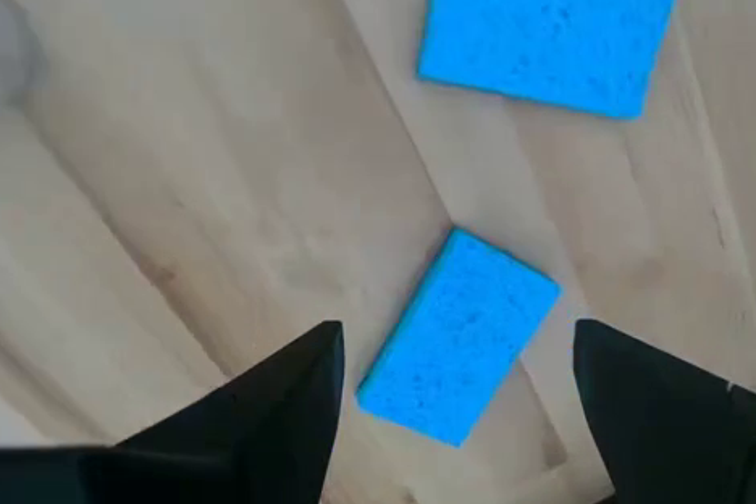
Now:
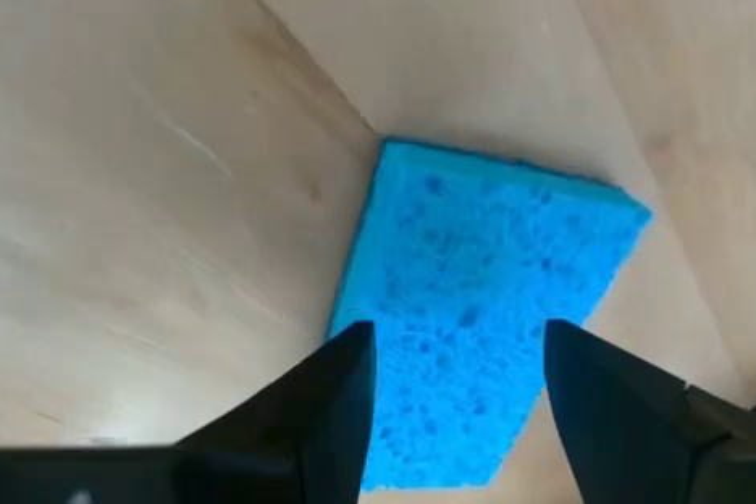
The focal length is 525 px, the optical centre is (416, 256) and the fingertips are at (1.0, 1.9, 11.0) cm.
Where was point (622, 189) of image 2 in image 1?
[555, 282]
